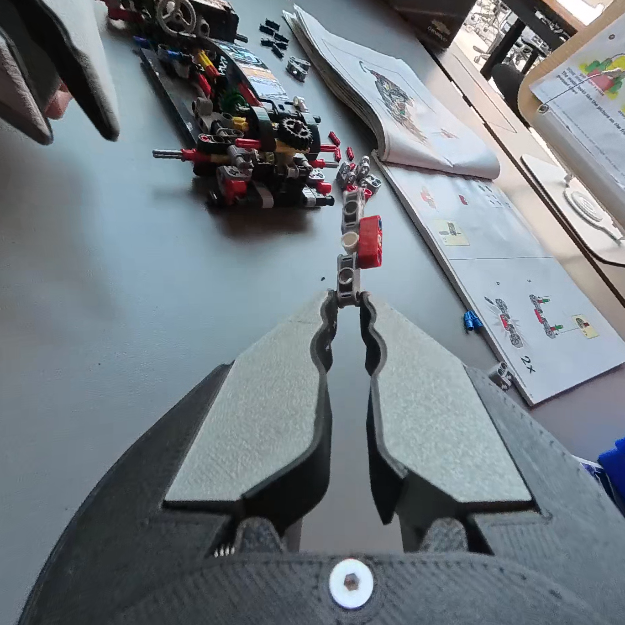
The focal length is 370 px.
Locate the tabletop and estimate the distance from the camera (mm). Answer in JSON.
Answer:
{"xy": [54, 319], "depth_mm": 165}

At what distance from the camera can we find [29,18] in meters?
0.148

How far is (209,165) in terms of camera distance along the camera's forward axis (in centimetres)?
24.3

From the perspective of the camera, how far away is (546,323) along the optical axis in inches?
12.27

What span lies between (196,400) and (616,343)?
0.413 metres

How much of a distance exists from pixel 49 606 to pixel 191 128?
0.262 m

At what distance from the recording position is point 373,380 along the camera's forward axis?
9.4cm

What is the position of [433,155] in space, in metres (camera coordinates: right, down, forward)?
(0.131, -0.164, 0.383)

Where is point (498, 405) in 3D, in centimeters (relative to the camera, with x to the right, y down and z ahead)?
(4.3, 2.1, 7.9)

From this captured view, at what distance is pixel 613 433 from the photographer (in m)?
0.263

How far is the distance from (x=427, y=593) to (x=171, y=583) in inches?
1.35

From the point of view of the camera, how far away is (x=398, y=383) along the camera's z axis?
8.8 cm

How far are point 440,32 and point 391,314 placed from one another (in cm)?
87.6

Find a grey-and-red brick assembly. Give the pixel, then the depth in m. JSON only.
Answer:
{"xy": [357, 238], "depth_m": 0.149}

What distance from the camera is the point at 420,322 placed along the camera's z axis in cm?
25.2

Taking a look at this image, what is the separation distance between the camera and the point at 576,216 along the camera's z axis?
513mm
